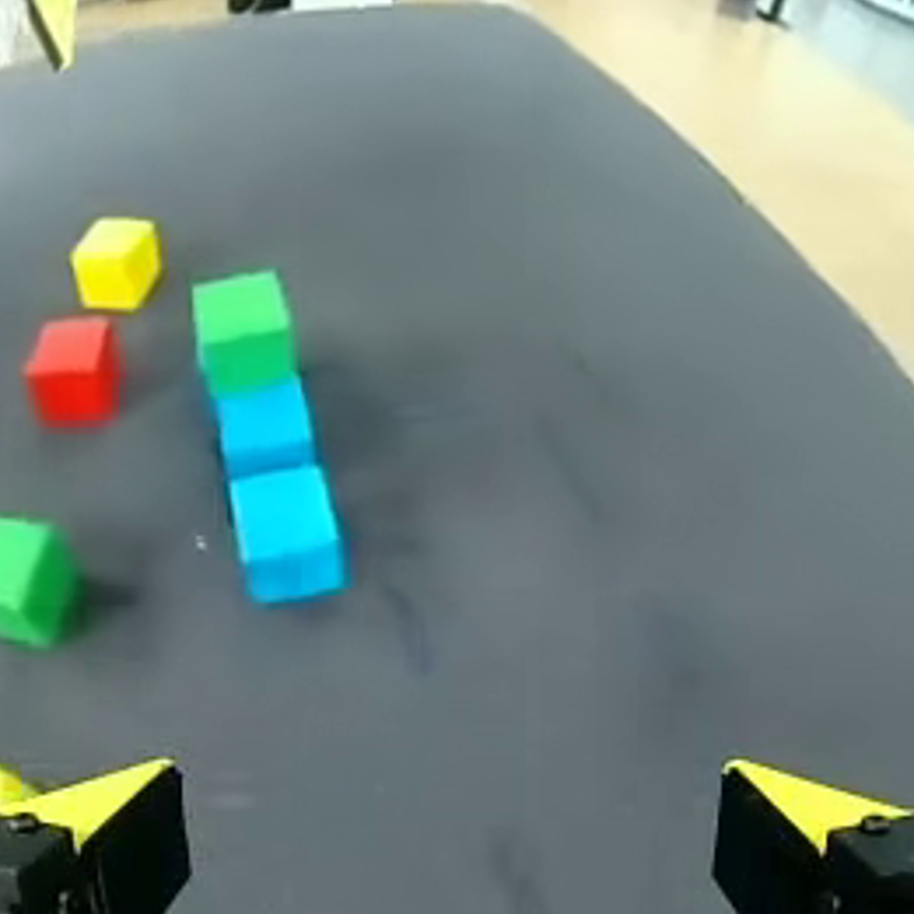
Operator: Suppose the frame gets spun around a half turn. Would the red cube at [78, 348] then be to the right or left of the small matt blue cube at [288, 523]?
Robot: right
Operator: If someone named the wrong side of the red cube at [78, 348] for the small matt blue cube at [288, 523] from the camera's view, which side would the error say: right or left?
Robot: left
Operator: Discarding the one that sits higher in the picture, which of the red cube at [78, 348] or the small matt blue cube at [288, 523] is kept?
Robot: the small matt blue cube
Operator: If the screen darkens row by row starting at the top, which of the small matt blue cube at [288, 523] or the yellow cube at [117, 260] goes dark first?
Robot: the yellow cube
